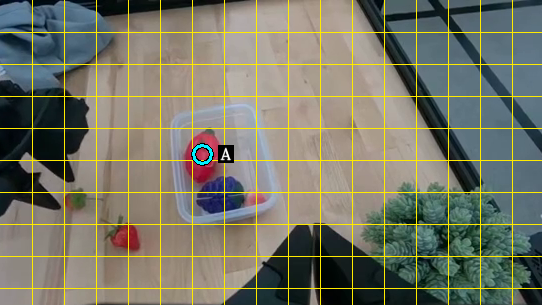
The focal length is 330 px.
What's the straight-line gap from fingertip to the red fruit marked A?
33.9cm
